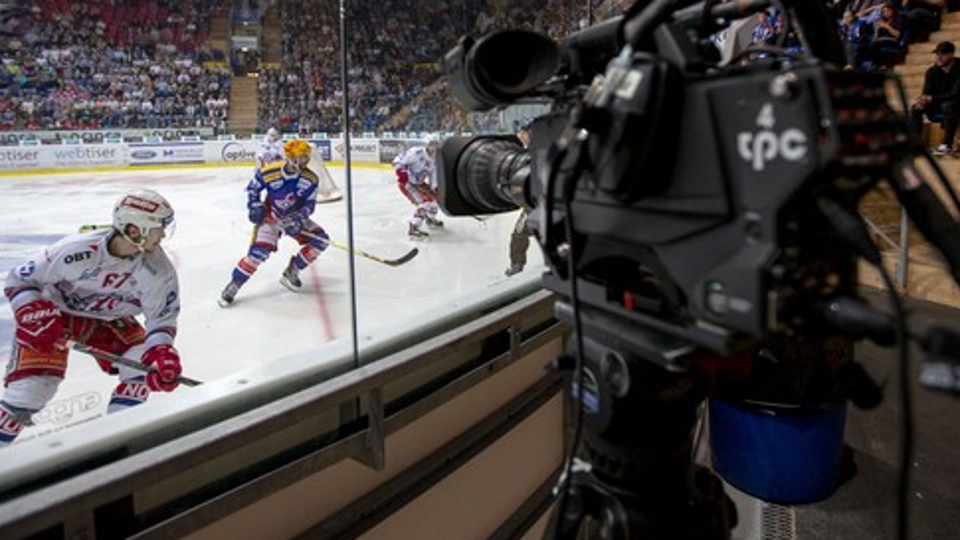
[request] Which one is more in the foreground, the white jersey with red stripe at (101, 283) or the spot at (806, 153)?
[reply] Closer: the spot at (806, 153)
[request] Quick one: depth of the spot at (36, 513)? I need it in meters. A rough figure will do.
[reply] The depth is 1.72 meters.
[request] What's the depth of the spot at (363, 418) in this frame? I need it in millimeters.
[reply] Roughly 2308 millimeters.
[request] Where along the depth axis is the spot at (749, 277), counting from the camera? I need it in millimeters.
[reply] I'd say 1439 millimeters.
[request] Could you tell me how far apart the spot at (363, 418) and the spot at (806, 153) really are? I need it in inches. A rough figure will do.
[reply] It comes to 59 inches.
